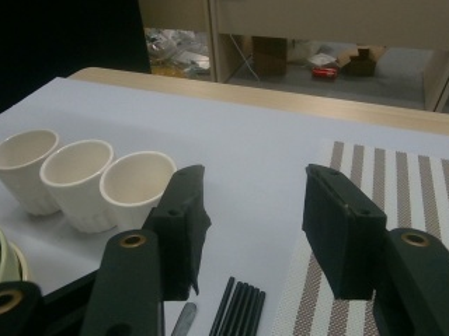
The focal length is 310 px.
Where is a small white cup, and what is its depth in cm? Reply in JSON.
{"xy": [73, 168], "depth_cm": 28.7}
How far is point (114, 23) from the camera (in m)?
1.282
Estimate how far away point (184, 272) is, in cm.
7.6
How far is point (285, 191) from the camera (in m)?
0.313
